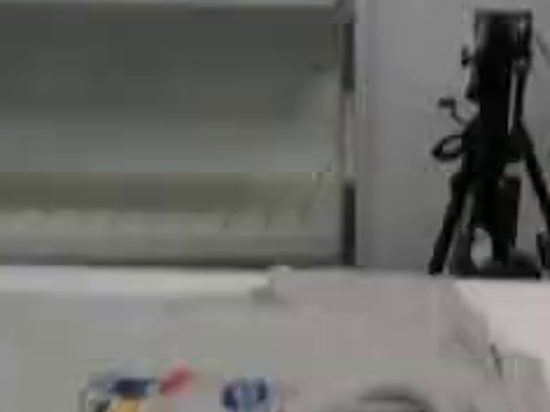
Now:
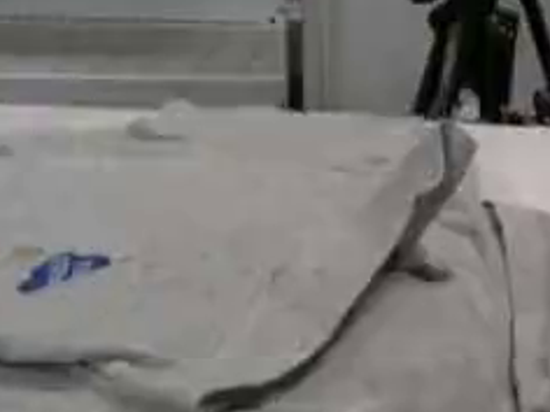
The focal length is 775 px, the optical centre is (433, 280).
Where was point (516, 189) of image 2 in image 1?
[509, 334]
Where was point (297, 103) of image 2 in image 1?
[351, 252]
